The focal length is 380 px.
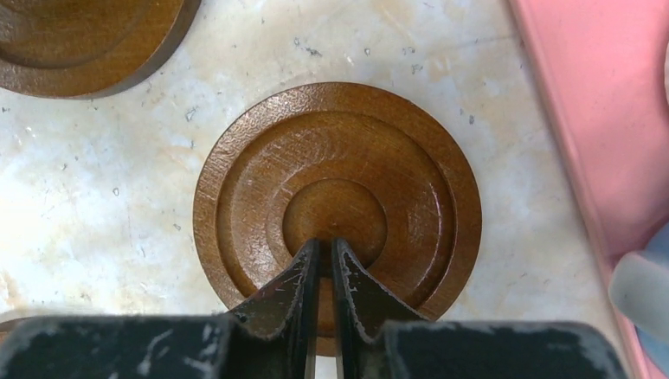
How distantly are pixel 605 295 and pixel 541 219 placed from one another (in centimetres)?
4.5

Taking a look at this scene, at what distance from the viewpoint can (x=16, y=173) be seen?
6.07 inches

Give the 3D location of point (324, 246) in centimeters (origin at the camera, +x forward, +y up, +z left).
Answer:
(14.8, -2.2, 0.4)

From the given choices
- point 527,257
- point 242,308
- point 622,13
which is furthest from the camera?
point 527,257

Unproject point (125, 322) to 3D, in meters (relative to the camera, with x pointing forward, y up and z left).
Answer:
(0.034, -0.012, 0.019)

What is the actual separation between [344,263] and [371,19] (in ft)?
0.286

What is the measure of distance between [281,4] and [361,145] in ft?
0.192

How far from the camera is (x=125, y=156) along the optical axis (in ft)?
0.494

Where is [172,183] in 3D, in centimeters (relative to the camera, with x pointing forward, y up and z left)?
(15.2, 0.2, 6.6)

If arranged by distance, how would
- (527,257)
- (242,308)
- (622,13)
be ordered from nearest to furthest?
(242,308), (622,13), (527,257)

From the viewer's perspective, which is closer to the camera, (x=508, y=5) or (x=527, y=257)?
(x=508, y=5)

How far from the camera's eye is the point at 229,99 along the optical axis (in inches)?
5.67

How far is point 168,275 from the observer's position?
6.36 inches

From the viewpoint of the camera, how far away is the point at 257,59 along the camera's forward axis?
5.51 inches

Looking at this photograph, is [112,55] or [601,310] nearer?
[112,55]

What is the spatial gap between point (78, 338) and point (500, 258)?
15.2cm

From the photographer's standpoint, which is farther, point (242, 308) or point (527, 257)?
point (527, 257)

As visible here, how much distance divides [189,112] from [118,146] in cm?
3.3

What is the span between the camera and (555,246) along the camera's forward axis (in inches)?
5.93

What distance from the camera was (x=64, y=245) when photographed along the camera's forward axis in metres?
0.161

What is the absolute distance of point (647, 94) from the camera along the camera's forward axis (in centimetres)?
13.3

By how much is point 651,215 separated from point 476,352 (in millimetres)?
157

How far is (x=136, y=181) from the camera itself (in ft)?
0.501
